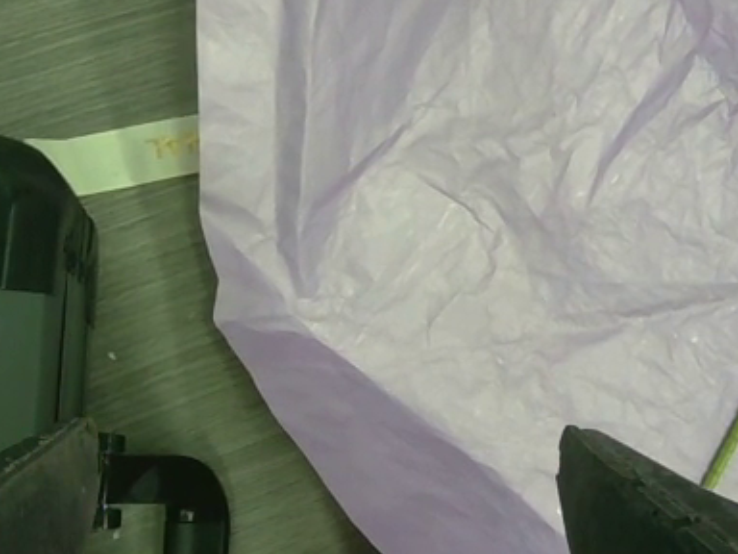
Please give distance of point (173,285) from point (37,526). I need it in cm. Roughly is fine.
Roughly 24cm.
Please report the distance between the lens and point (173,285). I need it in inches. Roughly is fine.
Roughly 14in.
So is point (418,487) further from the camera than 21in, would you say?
No.
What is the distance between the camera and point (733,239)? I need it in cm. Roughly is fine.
Roughly 40cm.
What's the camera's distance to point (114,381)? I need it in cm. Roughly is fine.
Roughly 34cm.
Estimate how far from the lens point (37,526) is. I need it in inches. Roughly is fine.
Roughly 5in.
